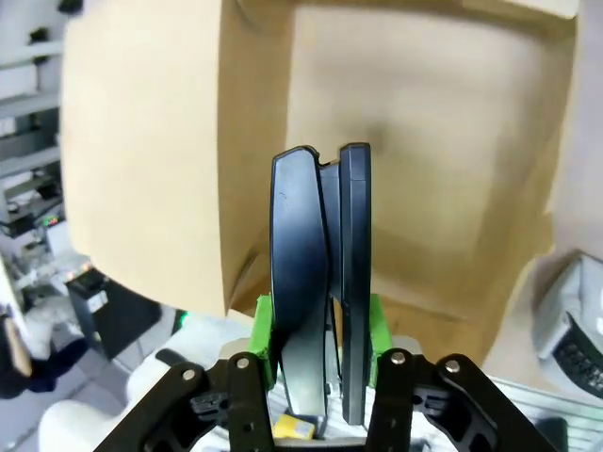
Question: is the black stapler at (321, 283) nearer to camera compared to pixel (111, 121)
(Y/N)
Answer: Y

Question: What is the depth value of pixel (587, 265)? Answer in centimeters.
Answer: 18.3

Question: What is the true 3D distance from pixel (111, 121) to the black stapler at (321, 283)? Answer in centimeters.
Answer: 20.6

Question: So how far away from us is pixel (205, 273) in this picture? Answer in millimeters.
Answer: 236

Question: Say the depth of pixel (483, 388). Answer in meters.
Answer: 0.083

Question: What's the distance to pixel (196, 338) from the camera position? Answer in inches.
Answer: 17.0

